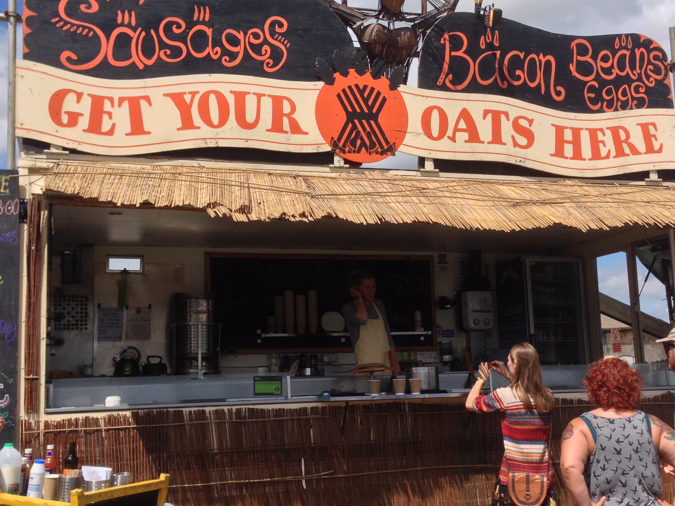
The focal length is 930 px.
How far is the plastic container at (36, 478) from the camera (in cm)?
440.5
